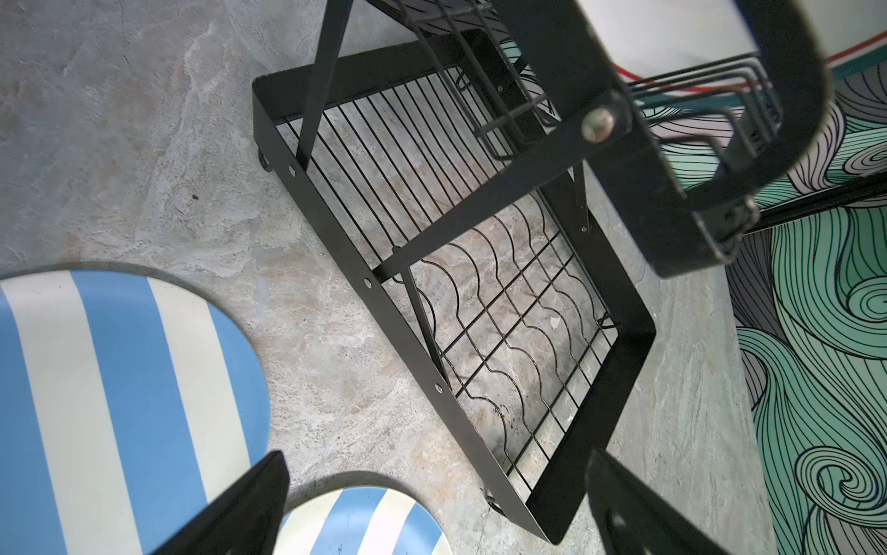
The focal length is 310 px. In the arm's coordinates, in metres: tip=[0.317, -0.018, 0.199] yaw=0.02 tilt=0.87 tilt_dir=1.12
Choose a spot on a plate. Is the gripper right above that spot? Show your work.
Plate: at (355, 521)
Going straight down, the gripper lands at: (329, 409)
Offset right in the image ≈ 0.027 m
Offset up in the image ≈ -0.080 m
Image right, in the arm's axes = (cos(yaw), sin(yaw)) = (cos(0.02), sin(0.02)) = (1.000, 0.020)
Image up, in the arm's axes = (-sin(yaw), cos(yaw)) = (-0.020, 1.000)
Move = offset right · image right + offset up · image up = 0.027 · (1.000, 0.020) + (-0.080) · (-0.020, 1.000) = (0.029, -0.079) m
Goal = tip + move = (0.317, -0.018) + (0.029, -0.079) = (0.346, -0.097) m
Length of the move = √(0.029² + (-0.079)²) = 0.084 m
Lined up (within 0.02 m)? 0.084 ≥ 0.02, so no
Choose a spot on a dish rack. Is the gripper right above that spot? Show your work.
Dish rack: at (426, 143)
Going straight down, the gripper lands at: (329, 409)
Offset right in the image ≈ 0.079 m
Offset up in the image ≈ 0.259 m
Image right, in the arm's axes = (cos(yaw), sin(yaw)) = (cos(0.02), sin(0.02)) = (1.000, 0.020)
Image up, in the arm's axes = (-sin(yaw), cos(yaw)) = (-0.020, 1.000)
Move = offset right · image right + offset up · image up = 0.079 · (1.000, 0.020) + 0.259 · (-0.020, 1.000) = (0.074, 0.261) m
Goal = tip + move = (0.317, -0.018) + (0.074, 0.261) = (0.391, 0.243) m
Length of the move = √(0.074² + 0.261²) = 0.271 m
Lined up (within 0.02 m)? 0.271 ≥ 0.02, so no
